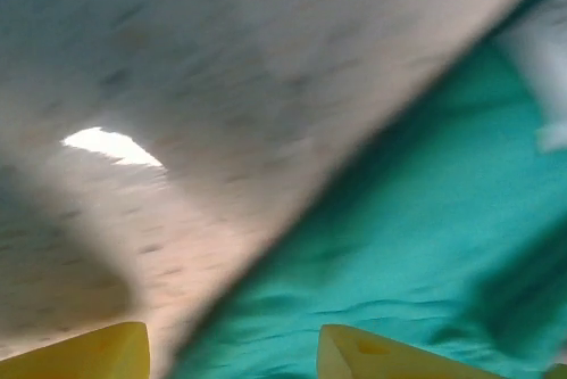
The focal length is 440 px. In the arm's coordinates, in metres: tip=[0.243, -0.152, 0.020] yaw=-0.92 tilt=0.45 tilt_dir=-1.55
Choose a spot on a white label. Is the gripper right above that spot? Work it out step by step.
White label: pixel (549, 43)
Where the gripper would land: (210, 290)
Gap right in the picture ≈ 0.072 m
Gap up in the picture ≈ 0.050 m
Picture right, in the arm's axes = (cos(yaw), sin(yaw)) = (cos(-0.92), sin(-0.92)) = (0.606, -0.796)
Picture up, in the arm's axes = (-sin(yaw), cos(yaw)) = (0.796, 0.606)
Move = gap right · picture right + gap up · picture up = 0.072 · (0.606, -0.796) + 0.050 · (0.796, 0.606) = (0.083, -0.027) m
Goal = tip + move = (0.243, -0.152) + (0.083, -0.027) = (0.326, -0.179) m
Distance to move = √(0.083² + (-0.027)²) = 0.087 m
Lined up (within 0.02 m)? 0.087 ≥ 0.02, so no
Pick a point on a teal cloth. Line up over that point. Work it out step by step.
Teal cloth: pixel (445, 245)
Where the gripper would land: (210, 290)
Gap right in the picture ≈ 0.064 m
Gap up in the picture ≈ -0.003 m
Picture right, in the arm's axes = (cos(yaw), sin(yaw)) = (cos(-0.92), sin(-0.92)) = (0.606, -0.796)
Picture up, in the arm's axes = (-sin(yaw), cos(yaw)) = (0.796, 0.606)
Move = gap right · picture right + gap up · picture up = 0.064 · (0.606, -0.796) + (-0.003) · (0.796, 0.606) = (0.036, -0.053) m
Goal = tip + move = (0.243, -0.152) + (0.036, -0.053) = (0.279, -0.205) m
Distance to move = √(0.036² + (-0.053)²) = 0.064 m
Lined up before the move (within 0.02 m)? 0.064 ≥ 0.02, so no
